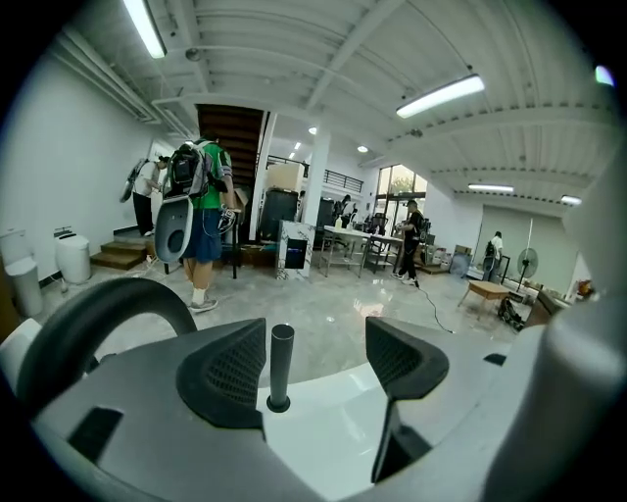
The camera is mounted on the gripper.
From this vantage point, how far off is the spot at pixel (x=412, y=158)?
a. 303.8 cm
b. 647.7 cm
a
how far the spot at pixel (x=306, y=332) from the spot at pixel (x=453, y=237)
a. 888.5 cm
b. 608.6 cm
b
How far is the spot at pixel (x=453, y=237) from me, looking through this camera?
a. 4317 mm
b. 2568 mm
a
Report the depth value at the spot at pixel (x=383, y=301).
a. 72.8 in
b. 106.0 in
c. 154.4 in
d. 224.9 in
a
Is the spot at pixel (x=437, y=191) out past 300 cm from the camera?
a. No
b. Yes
b
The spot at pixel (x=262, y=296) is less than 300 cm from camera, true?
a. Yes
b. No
a
